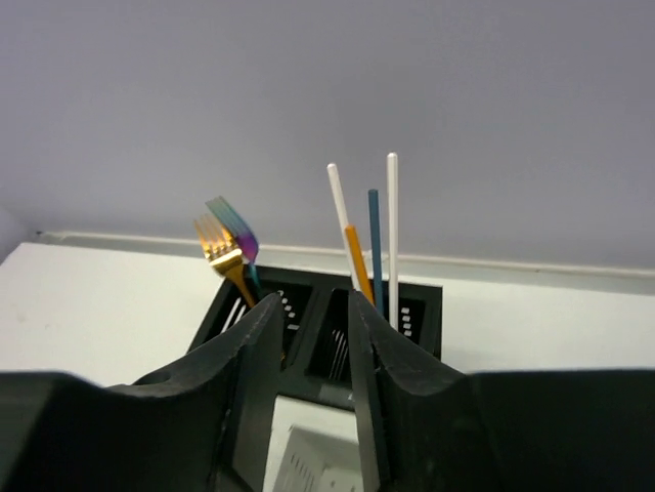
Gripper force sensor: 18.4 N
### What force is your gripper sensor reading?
My gripper force sensor is reading 18.4 N.

### Which way should I jog the tool to line it up with the orange stick at (355, 261), left or right?
right

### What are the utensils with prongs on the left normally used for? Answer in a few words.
Eating food

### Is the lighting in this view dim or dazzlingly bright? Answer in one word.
Dim

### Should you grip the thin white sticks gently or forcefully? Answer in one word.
Gently

### Where's the gold fork at (227, 258) relative to the claw, left or right?
left

